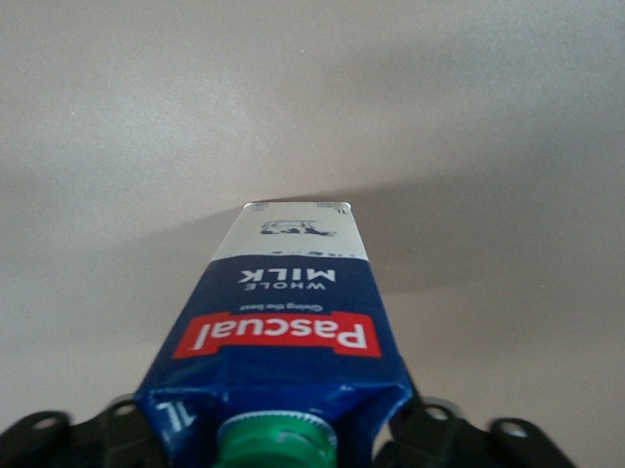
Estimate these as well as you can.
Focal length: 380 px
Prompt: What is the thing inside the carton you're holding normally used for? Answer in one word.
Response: Drinking

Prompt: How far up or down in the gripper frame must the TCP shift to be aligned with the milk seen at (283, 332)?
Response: Around 39 mm up, I think.

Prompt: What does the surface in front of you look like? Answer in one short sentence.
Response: It is a plain, smooth greyish-beige surface with some soft shadows on it.

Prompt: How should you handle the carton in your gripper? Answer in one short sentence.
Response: Hold it firmly but without squeezing hard, so that it doesn't get crushed or leak.

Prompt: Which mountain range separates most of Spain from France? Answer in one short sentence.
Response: The Pyrenees separate Spain from France.

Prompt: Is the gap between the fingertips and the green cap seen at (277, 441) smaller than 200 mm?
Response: yes

